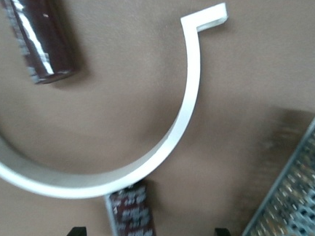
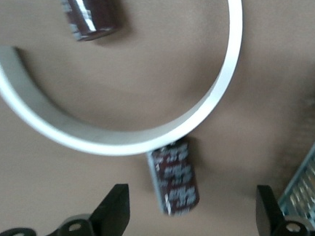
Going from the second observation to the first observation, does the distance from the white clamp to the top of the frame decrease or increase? Increase
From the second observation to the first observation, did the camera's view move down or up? Up
